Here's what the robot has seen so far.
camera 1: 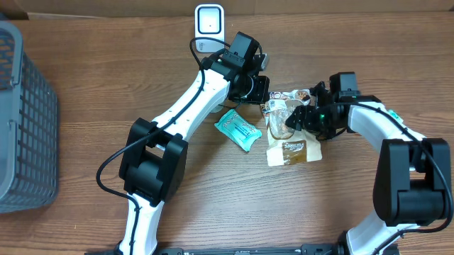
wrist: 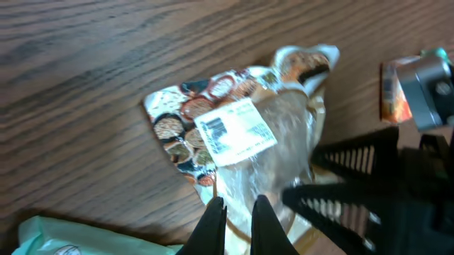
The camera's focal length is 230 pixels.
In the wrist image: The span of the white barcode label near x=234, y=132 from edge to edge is 0.05 m.
